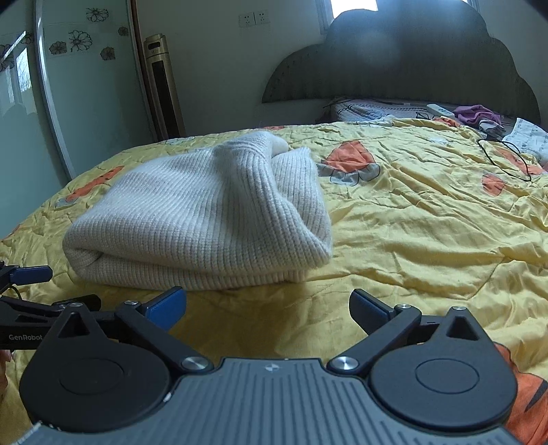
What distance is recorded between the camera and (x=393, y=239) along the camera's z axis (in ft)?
0.729

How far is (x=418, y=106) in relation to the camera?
1.038 meters

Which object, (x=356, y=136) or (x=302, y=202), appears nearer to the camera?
(x=302, y=202)

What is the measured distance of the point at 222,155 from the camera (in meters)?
0.284

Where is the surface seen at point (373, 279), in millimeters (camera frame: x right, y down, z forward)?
(85, 42, 193)

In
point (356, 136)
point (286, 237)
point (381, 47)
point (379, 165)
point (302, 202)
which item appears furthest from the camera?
point (381, 47)

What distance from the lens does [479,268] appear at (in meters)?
0.168

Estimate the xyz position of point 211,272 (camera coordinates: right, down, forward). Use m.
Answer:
(-0.040, 0.031, 0.173)

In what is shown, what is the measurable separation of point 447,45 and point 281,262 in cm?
172.1

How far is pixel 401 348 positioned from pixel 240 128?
1549mm

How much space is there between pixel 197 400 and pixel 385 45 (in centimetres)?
160.5

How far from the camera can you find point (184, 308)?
0.126 meters

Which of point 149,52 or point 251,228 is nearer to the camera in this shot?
point 251,228

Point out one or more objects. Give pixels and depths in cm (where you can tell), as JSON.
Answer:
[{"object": "glass door", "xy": [68, 103]}, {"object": "pillow", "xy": [369, 110], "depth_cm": 83.3}, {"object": "dark scalloped headboard", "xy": [410, 68], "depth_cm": 109.3}, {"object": "purple cloth", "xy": [475, 115]}, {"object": "sweater", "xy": [205, 219], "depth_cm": 19.1}, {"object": "black cable", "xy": [503, 157]}]

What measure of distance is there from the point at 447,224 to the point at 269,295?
19.9cm

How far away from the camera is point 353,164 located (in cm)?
36.8

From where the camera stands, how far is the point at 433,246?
0.664ft

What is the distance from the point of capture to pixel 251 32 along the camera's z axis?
3.719 ft
